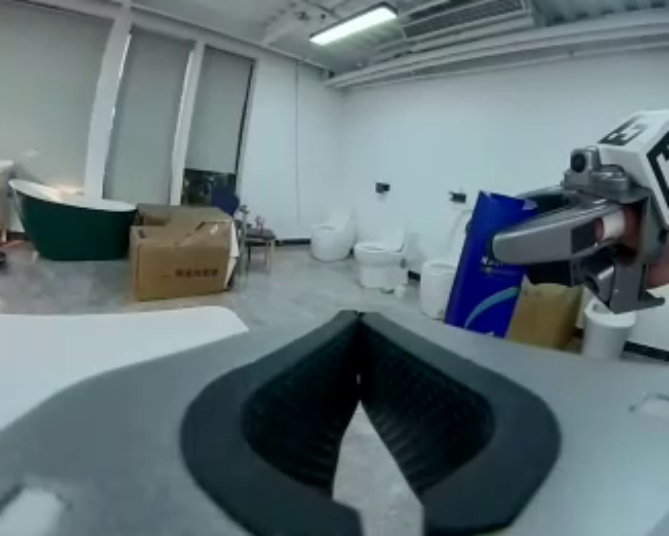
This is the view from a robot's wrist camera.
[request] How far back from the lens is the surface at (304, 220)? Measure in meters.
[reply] Around 4.852 m
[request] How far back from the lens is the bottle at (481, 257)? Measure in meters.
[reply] Around 0.239 m
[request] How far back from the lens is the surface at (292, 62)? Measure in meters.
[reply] Around 3.870 m
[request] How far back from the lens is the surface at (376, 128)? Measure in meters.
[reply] Around 4.044 m
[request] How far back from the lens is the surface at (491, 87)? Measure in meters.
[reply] Around 2.693 m
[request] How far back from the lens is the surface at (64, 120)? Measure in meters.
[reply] Around 2.621 m
